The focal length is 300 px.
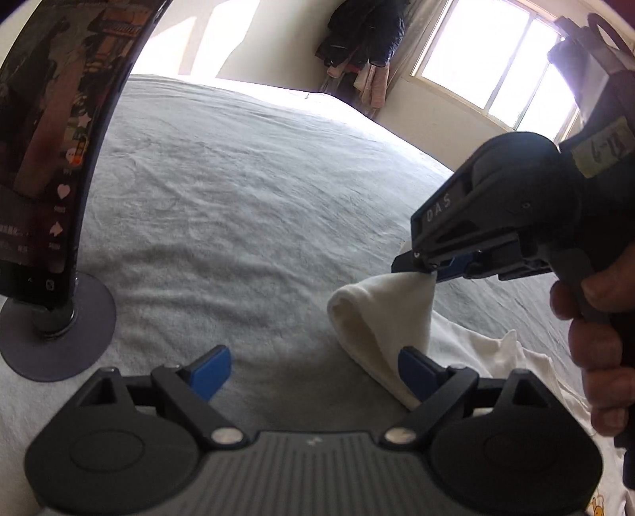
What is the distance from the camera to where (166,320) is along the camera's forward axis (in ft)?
0.509

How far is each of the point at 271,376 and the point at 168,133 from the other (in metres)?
0.379

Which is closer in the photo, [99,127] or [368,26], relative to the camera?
[99,127]

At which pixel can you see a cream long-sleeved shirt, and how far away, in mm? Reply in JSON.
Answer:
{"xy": [495, 357], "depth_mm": 255}

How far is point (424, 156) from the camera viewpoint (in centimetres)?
120.5

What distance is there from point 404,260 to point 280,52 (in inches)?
87.42

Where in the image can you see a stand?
(58, 341)

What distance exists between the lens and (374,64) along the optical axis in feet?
5.881

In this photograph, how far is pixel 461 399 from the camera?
0.247 ft

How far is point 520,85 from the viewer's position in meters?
1.620

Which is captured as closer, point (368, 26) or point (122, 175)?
point (122, 175)

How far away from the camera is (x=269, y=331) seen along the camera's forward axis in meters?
0.180

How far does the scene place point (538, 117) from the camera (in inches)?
65.71

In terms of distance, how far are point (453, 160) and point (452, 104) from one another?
485 millimetres

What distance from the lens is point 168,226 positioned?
0.700ft

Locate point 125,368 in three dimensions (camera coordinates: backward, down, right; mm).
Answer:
(-125, 45, -95)

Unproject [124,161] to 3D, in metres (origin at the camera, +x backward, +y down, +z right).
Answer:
(-0.257, -0.129, -0.206)

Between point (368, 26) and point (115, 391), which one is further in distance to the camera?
point (368, 26)

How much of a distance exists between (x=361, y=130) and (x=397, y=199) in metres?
0.620
